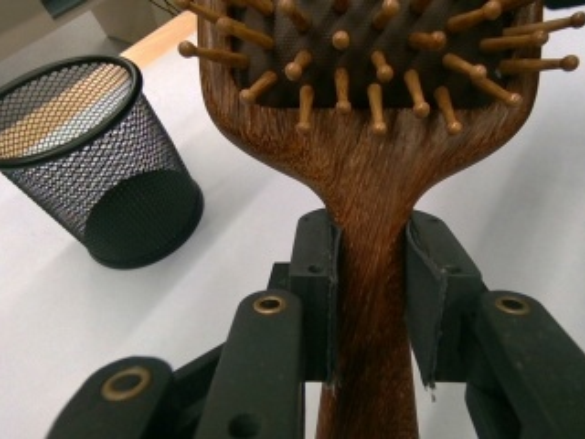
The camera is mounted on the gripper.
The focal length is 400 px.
Question: For this image, determine the depth of the cup at pixel 77,154. I need it in centimetres. Round it.
Answer: Along the camera's viewing axis, the cup at pixel 77,154 is 19 centimetres out.

Question: Checking: how far is the point at 439,297 from my camera right now (centimetres)? Round it.
Answer: The point at 439,297 is at a depth of 7 centimetres.

Question: What's the depth to the point at 326,203 (centimetres)? Round it.
Answer: The point at 326,203 sits 9 centimetres from the camera.

Question: Is the point at 291,114 more in the foreground than the point at 494,412? True or false?
Answer: false

Question: What's nearer the camera in this picture, the point at 434,258 or the point at 161,244?
Answer: Between the point at 434,258 and the point at 161,244, the lens is nearest to the point at 434,258.

